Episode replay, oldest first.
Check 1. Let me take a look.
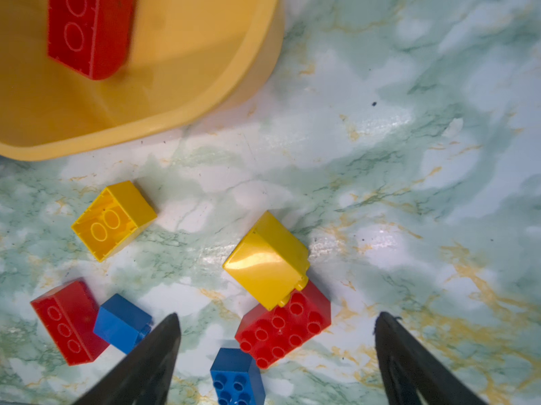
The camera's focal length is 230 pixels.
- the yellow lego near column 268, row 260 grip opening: 4.3 cm
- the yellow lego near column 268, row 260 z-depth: 12.6 cm
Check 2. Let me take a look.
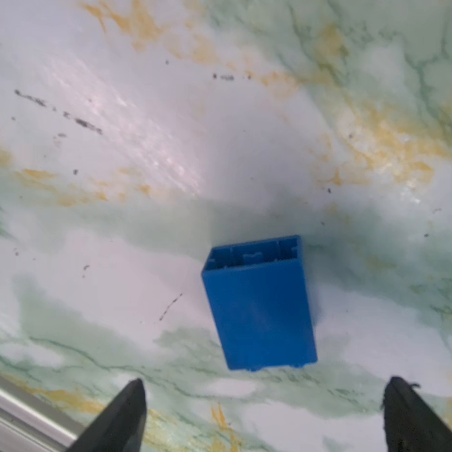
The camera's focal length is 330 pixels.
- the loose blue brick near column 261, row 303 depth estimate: 10.3 cm
